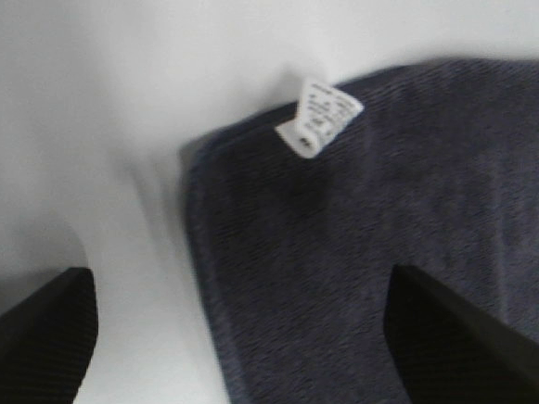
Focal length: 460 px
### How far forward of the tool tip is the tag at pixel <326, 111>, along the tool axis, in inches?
1.4 in

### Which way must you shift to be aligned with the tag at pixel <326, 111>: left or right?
right

